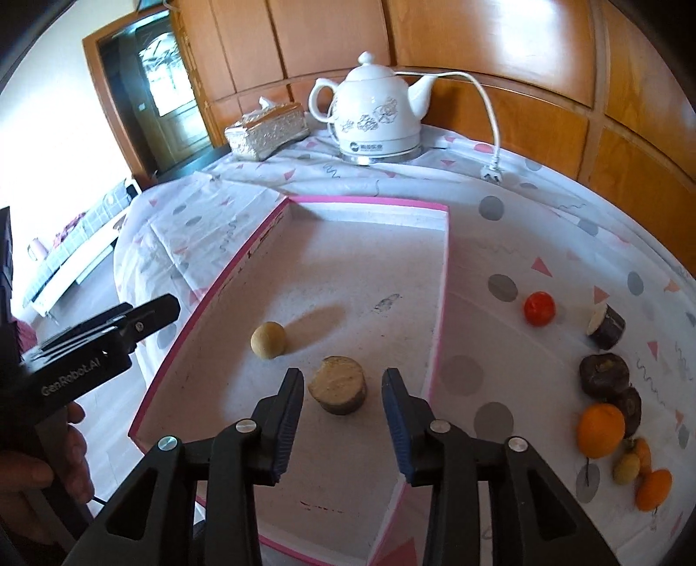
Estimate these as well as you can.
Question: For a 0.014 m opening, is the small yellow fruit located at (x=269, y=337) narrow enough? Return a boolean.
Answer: False

